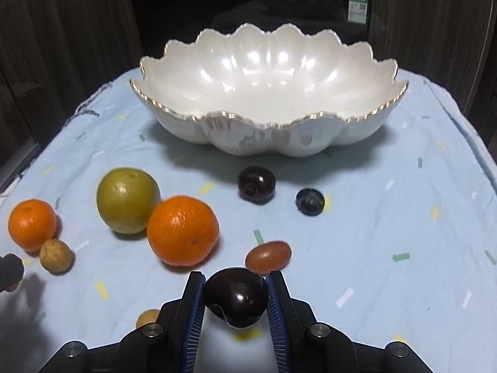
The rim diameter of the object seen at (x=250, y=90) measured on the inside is 26.6 cm.
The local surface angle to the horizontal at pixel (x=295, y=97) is 1°.
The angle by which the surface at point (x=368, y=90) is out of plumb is 39°.
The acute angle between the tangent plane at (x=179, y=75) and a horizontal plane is 57°.
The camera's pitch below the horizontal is 45°.
